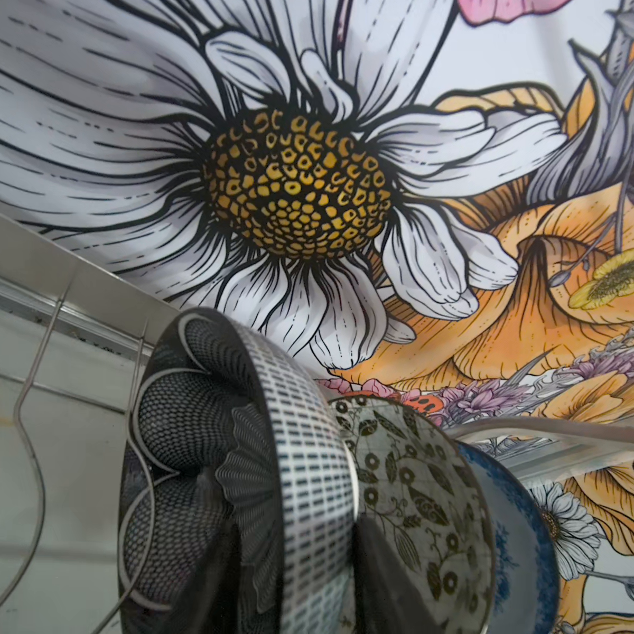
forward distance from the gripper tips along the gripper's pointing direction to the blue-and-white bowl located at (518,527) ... 2.8 inches
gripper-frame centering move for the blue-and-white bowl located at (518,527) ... 5.0 inches to the right; 3.7 inches down
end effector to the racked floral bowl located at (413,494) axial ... 2.8 inches
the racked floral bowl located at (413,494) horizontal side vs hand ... right
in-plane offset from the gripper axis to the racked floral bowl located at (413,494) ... 2.6 inches to the right; 2.8 inches down
